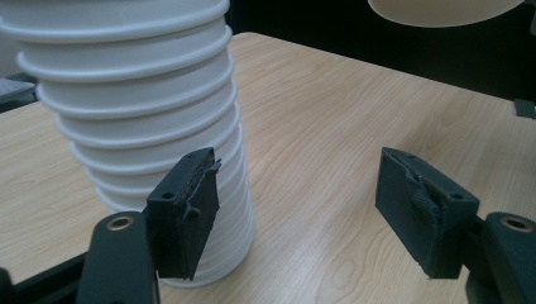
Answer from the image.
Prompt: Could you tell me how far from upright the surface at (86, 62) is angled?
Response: 14°.

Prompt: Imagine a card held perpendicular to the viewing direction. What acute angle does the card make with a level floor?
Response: 50°.

